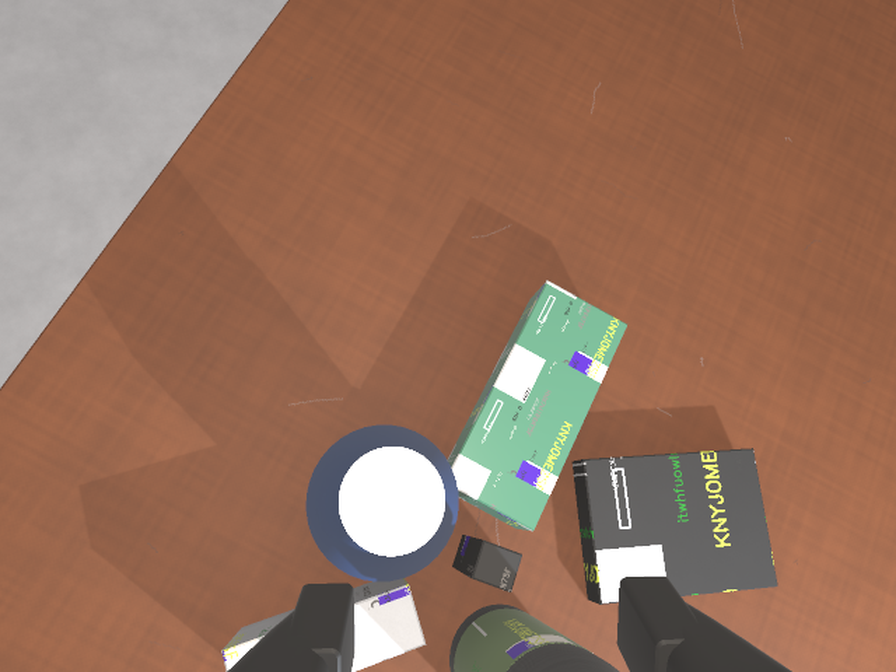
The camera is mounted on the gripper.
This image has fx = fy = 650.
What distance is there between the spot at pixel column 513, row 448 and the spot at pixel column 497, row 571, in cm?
5.9 cm
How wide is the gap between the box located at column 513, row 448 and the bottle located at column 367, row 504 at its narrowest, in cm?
0.6 cm
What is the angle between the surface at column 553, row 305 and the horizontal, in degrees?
0 deg
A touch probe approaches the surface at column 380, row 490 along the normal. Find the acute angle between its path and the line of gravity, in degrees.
0 deg
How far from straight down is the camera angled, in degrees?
17 deg
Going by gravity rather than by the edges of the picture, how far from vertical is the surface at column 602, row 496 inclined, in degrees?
90 deg
